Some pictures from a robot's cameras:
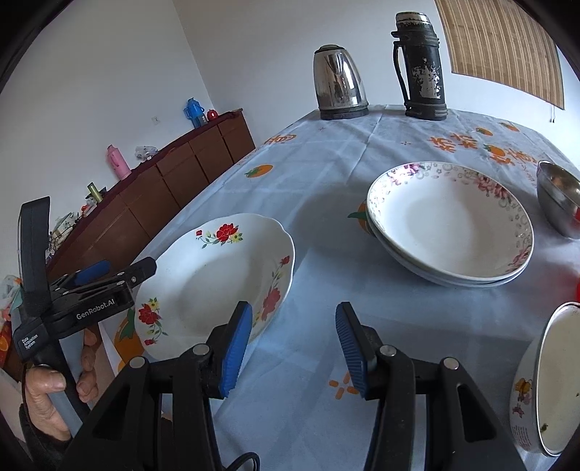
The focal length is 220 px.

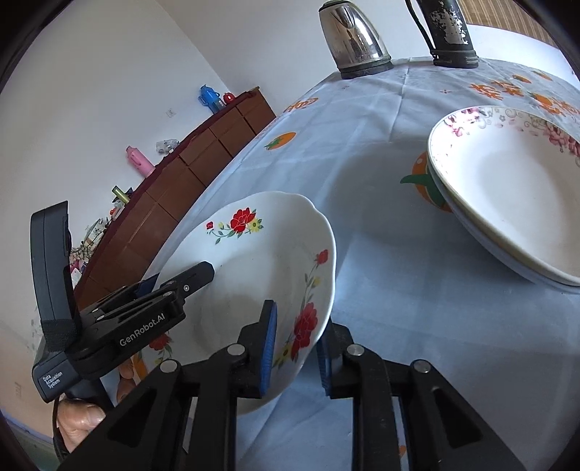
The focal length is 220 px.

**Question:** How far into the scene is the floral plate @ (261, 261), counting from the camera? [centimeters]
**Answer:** Looks like 17.5cm.

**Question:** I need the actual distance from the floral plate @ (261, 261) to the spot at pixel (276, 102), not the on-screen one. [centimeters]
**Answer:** Close to 248.7cm.

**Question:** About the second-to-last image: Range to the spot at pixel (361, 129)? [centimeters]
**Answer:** Roughly 45.7cm from the viewpoint.

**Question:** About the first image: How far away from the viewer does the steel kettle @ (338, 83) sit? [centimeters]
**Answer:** 50.4cm.

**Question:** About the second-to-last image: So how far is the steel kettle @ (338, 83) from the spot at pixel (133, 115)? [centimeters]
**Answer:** ~213.6cm

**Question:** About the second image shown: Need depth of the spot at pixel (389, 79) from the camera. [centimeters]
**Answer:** That's 33.5cm.

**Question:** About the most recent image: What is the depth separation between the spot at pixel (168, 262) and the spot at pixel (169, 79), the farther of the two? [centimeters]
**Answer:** The gap is 136.7cm.

